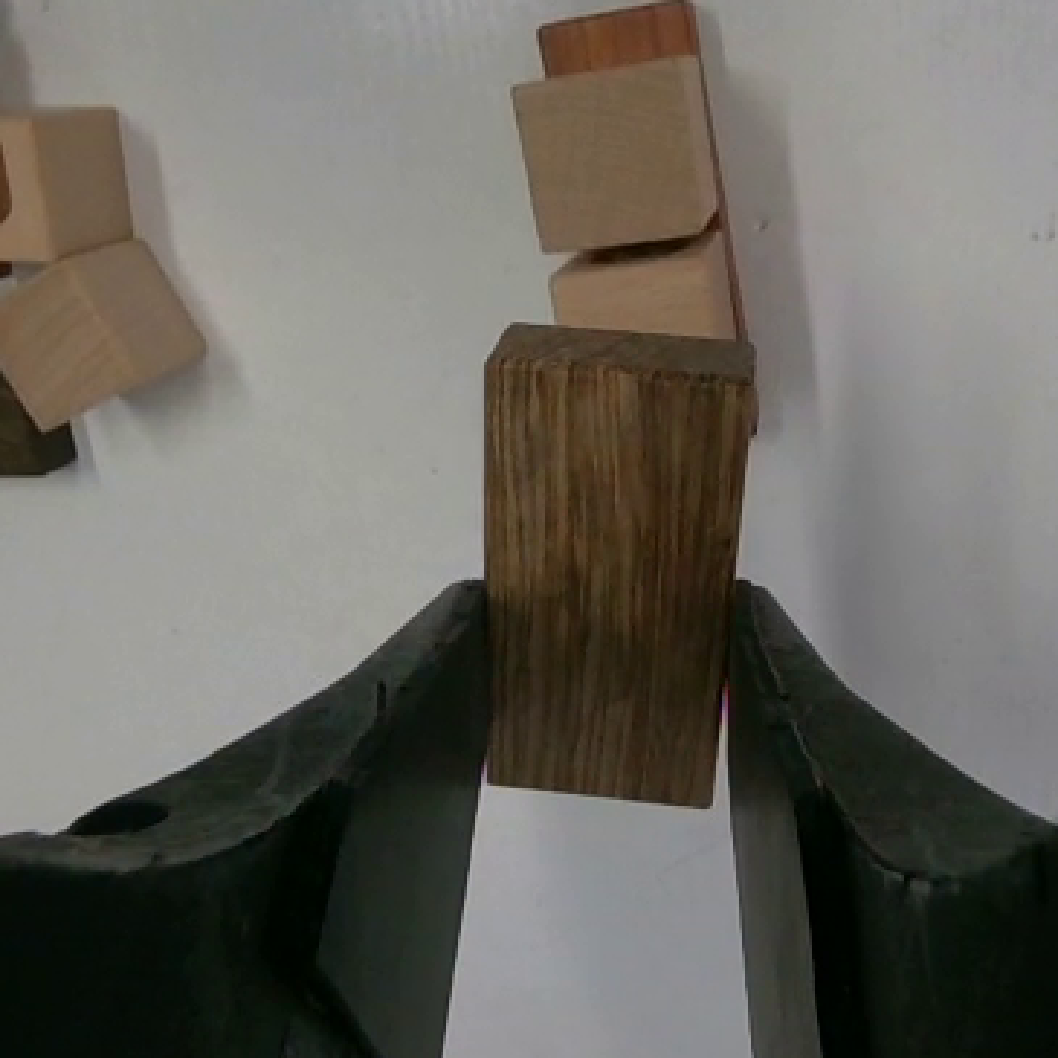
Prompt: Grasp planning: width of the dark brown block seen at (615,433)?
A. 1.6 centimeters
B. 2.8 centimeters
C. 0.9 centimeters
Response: B

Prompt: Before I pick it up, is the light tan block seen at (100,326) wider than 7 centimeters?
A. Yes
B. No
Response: B

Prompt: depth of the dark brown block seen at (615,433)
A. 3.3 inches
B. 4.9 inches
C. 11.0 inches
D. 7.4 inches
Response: B

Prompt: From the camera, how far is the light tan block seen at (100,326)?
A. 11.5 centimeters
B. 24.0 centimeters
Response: B

